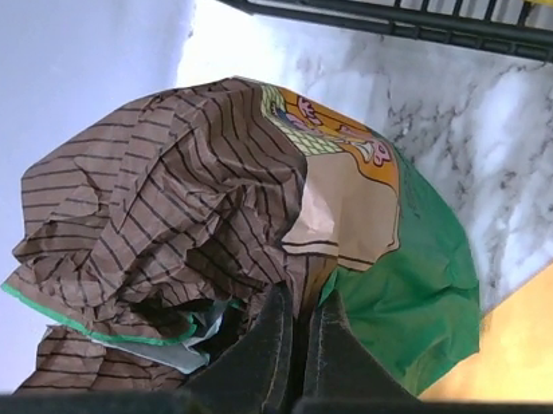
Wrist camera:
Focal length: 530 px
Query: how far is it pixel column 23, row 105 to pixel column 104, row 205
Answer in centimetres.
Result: Approximately 15.1 cm.
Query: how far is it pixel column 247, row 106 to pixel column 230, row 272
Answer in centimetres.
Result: Approximately 4.6 cm.
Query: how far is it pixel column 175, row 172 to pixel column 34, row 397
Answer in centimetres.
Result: Approximately 9.9 cm.
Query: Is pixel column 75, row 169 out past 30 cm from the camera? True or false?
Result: false
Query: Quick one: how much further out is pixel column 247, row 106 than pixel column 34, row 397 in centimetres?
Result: Something like 11.0 cm.
